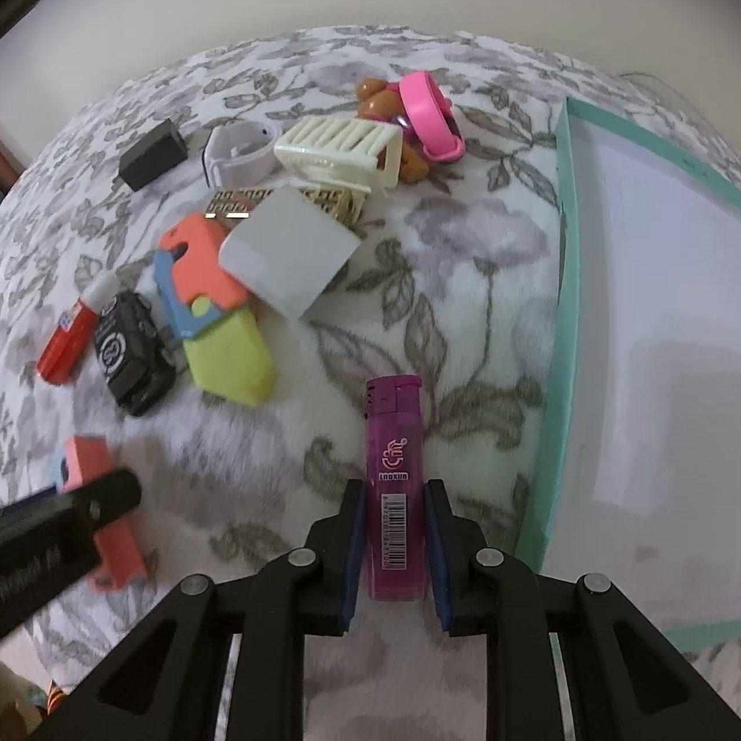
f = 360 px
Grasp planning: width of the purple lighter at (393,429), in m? About 0.018 meters across.
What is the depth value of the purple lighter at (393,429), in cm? Roughly 11.7 centimeters from the viewpoint.
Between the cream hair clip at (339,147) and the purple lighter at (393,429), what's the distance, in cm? The distance is about 11.5 centimeters.
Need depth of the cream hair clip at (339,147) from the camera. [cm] 11.8 centimeters.
